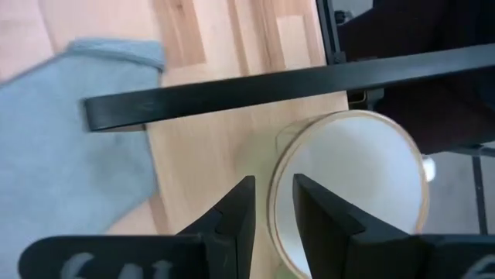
The black frame rail at (271,81) sits 1.7 inches from the gripper's fingertips.
